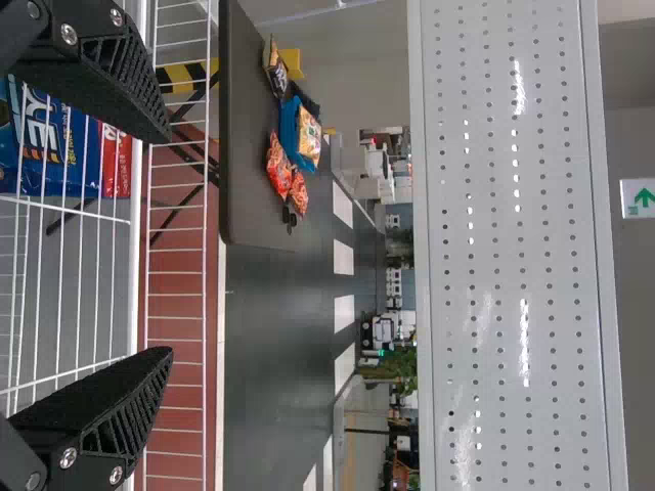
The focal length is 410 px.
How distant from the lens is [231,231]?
1.179 m

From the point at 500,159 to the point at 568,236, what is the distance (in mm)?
101

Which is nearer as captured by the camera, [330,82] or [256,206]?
[256,206]

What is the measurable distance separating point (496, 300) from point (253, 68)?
4.070 feet

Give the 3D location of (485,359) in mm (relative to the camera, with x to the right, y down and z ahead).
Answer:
(150, 114, 393)

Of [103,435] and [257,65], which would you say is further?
[257,65]

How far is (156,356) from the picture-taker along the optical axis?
0.498 feet

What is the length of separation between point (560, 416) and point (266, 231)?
3.807 ft

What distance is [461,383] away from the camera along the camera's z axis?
395 millimetres

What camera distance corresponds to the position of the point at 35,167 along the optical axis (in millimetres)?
435

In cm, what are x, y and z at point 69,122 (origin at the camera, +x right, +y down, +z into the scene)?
(-29.8, -13.8, 45.3)

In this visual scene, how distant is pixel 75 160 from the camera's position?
464 millimetres

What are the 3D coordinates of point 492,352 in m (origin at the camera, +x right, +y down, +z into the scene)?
(0.157, 0.107, 0.392)

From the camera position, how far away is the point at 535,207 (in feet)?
1.315

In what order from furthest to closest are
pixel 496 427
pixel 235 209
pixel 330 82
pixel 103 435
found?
pixel 330 82 > pixel 235 209 > pixel 496 427 > pixel 103 435

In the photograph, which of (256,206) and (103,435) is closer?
(103,435)

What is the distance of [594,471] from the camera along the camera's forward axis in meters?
0.364

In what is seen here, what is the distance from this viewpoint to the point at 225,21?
3.974 feet

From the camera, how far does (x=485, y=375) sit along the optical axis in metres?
0.391

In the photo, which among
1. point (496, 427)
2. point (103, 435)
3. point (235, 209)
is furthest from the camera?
point (235, 209)

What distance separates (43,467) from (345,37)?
180.8 cm

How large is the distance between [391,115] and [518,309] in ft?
6.261

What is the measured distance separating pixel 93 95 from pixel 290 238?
1.553 meters
